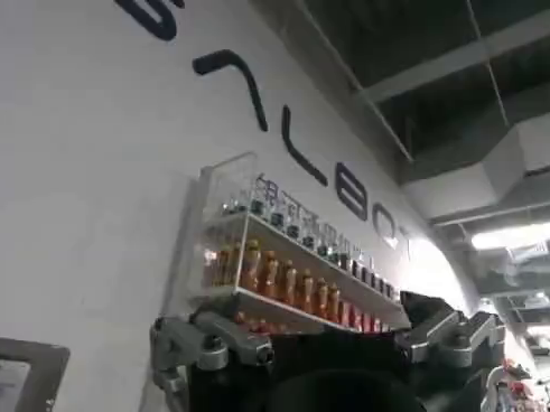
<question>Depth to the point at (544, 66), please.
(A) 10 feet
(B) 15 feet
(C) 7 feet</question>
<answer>(C)</answer>
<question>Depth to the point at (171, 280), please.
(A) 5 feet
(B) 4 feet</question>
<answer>(B)</answer>
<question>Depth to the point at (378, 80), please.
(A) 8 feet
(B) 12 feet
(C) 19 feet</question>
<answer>(A)</answer>
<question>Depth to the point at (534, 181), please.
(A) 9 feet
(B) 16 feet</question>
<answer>(A)</answer>
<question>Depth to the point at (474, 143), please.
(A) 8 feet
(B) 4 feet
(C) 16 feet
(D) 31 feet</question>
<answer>(A)</answer>
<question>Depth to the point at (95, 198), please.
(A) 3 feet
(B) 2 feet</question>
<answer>(A)</answer>
